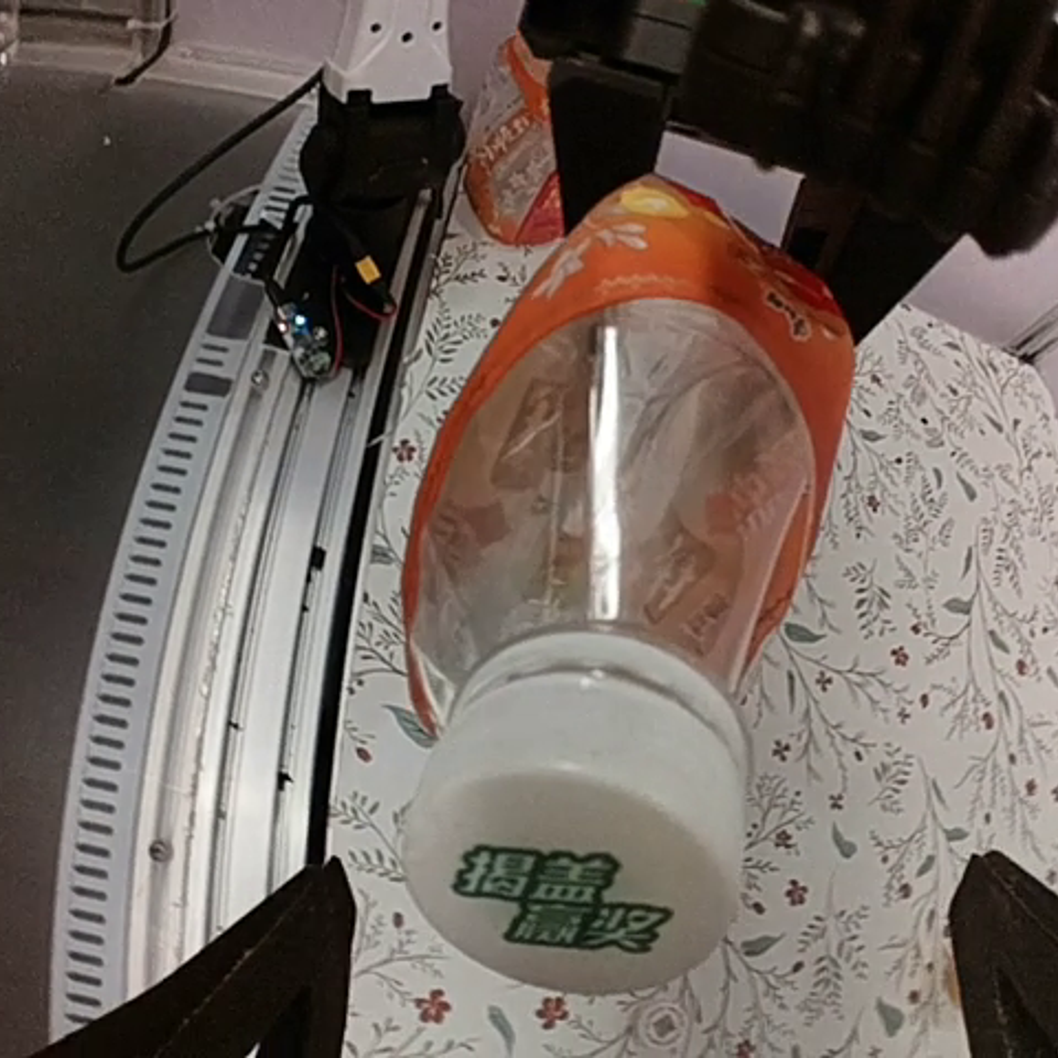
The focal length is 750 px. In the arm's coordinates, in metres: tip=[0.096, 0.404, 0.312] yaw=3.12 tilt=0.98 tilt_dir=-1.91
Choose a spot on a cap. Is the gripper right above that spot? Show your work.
Cap: at (574, 847)
Going straight down, the gripper lands at: (402, 882)
Error right in the picture ≈ -0.026 m (measured parallel to the ground, though from here the point appears right of the landing spot)
Error up in the picture ≈ 0.006 m
Picture right, in the arm's axes = (cos(yaw), sin(yaw)) = (cos(3.12), sin(3.12)) = (-1.000, 0.022)
Picture up, in the arm's axes = (-sin(yaw), cos(yaw)) = (-0.022, -1.000)
Move = error right × picture right + error up × picture up = -0.026 × (-1.000, 0.022) + 0.006 × (-0.022, -1.000) = (0.026, -0.007) m
Target = tip + move = (0.096, 0.404) + (0.026, -0.007) = (0.122, 0.397) m
Distance to move = √(0.026² + (-0.007)²) = 0.027 m
Lined up (within 0.02 m)? 0.027 ≥ 0.02, so no
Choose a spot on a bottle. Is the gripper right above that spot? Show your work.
Bottle: at (622, 490)
Going straight down, the gripper lands at: (402, 882)
Error right in the picture ≈ -0.017 m (measured parallel to the ground, though from here the point appears right of the landing spot)
Error up in the picture ≈ 0.045 m
Picture right, in the arm's axes = (cos(yaw), sin(yaw)) = (cos(3.12), sin(3.12)) = (-1.000, 0.022)
Picture up, in the arm's axes = (-sin(yaw), cos(yaw)) = (-0.022, -1.000)
Move = error right × picture right + error up × picture up = -0.017 × (-1.000, 0.022) + 0.045 × (-0.022, -1.000) = (0.016, -0.045) m
Target = tip + move = (0.096, 0.404) + (0.016, -0.045) = (0.112, 0.359) m
Distance to move = √(0.016² + (-0.045)²) = 0.048 m
Lined up (within 0.02 m)? 0.048 ≥ 0.02, so no
